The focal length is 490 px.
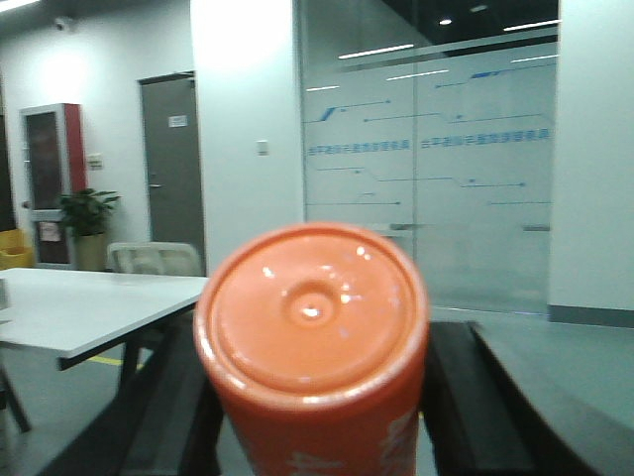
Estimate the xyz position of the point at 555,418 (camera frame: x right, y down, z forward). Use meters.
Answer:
(0.036, 0.029, 0.073)

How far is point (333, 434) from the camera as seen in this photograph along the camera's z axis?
8.1cm

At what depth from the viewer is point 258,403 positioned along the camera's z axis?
80 millimetres

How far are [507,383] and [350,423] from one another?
0.028 meters

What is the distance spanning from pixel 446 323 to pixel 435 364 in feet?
0.041

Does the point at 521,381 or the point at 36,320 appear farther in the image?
the point at 36,320

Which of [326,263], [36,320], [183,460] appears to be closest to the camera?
[183,460]

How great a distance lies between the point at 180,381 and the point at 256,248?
29 millimetres

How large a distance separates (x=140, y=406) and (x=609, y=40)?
343.8cm

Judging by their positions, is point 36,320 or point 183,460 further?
point 36,320

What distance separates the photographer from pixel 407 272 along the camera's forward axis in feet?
0.312

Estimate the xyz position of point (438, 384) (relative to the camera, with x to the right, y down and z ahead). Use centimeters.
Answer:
(2.2, 2.9, 8.9)

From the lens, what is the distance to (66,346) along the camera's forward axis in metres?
1.208

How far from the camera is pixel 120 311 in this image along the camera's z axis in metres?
1.488

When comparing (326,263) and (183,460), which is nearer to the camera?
(183,460)

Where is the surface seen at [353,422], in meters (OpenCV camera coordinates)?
(0.006, 0.032, 0.080)

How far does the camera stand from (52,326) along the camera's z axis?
1375 mm

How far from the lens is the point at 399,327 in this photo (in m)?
0.086

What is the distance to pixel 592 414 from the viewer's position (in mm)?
75

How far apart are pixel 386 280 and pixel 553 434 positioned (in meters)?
0.037

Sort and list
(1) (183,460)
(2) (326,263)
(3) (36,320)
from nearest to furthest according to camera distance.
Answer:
(1) (183,460), (2) (326,263), (3) (36,320)

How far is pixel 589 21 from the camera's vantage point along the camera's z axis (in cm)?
288.9
